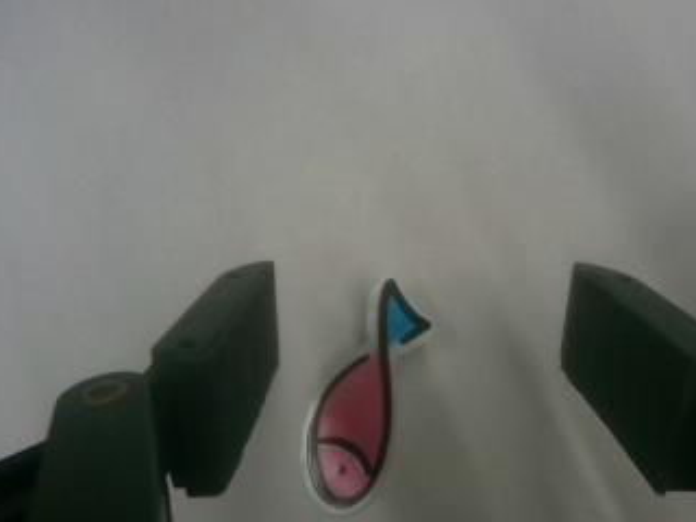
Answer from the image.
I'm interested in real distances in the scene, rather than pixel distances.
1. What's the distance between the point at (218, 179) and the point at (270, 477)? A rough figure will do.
approx. 81 mm
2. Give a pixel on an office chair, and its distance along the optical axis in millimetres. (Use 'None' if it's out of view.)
None
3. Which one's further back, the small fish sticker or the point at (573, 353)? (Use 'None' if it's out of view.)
the small fish sticker
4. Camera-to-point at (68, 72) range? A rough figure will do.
approx. 147 mm
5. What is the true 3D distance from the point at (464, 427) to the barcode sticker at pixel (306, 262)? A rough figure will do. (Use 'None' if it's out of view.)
None
